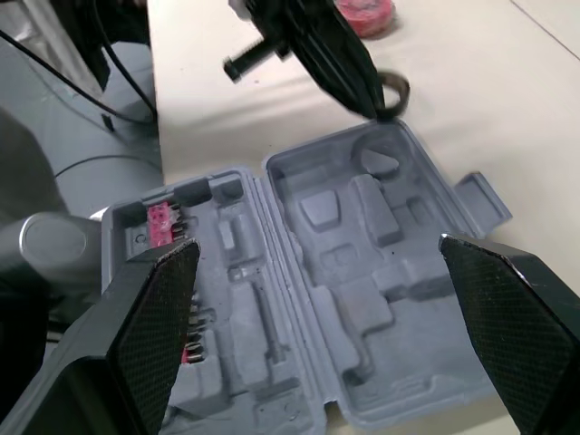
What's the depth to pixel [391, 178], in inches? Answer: Roughly 10.6 in from the viewpoint.
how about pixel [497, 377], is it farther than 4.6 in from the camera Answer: no
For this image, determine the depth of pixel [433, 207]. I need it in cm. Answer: 25.1 cm.
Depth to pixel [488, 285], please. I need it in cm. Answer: That's 7.9 cm.
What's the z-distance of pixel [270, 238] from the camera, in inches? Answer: Depth: 9.6 in.
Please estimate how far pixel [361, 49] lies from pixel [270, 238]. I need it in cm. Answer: Estimated: 13.3 cm.
